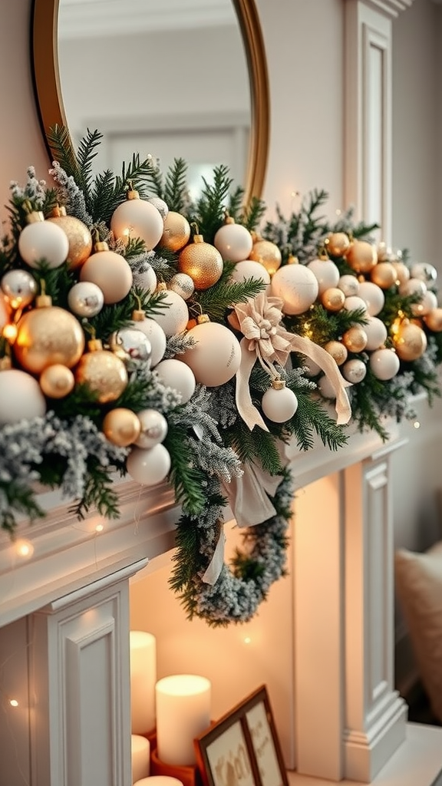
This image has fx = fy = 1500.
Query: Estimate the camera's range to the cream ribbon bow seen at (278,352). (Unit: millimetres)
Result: 2334 mm
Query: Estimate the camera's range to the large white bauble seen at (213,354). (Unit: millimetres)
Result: 2113 mm
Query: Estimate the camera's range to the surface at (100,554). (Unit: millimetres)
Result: 2086 mm
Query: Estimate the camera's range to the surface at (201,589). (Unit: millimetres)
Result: 2298 mm
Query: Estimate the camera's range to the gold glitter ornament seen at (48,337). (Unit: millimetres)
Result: 1790 mm
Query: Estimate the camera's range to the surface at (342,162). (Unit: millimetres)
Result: 3295 mm
